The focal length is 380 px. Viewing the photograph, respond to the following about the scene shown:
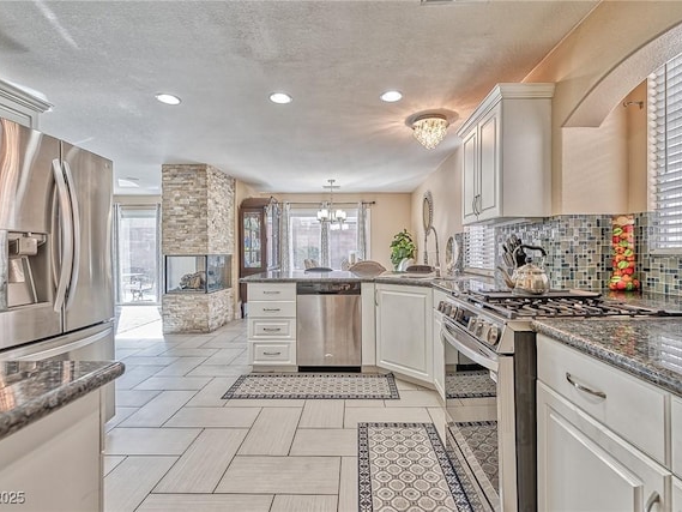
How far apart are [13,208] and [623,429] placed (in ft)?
8.28

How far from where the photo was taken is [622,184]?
2.19 metres

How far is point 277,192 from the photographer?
795 centimetres

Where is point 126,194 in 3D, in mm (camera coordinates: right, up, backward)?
(-4710, 1342, -8265)

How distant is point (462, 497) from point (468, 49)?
252cm

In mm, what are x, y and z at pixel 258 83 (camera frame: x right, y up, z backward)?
(-618, 1290, -2815)

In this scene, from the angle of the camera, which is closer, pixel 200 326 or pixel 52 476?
pixel 52 476

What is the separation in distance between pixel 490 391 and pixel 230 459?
1.49 m

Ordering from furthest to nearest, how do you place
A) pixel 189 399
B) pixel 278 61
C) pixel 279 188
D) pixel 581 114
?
pixel 279 188, pixel 189 399, pixel 278 61, pixel 581 114

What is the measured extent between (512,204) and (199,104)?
262cm

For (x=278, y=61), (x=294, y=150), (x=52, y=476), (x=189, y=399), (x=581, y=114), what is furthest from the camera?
(x=294, y=150)

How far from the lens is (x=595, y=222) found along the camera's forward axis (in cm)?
225

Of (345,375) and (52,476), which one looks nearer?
(52,476)

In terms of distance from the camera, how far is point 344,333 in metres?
3.55

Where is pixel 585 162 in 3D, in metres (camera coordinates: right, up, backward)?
(1.43, 0.55, -2.21)

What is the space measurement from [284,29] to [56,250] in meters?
1.75

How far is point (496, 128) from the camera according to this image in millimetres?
2412

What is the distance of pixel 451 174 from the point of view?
505cm

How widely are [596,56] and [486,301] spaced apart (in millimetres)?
1407

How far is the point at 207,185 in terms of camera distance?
5.40m

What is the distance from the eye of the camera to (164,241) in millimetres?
5386

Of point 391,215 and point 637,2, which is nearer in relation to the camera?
point 637,2

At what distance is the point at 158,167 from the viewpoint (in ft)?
18.2
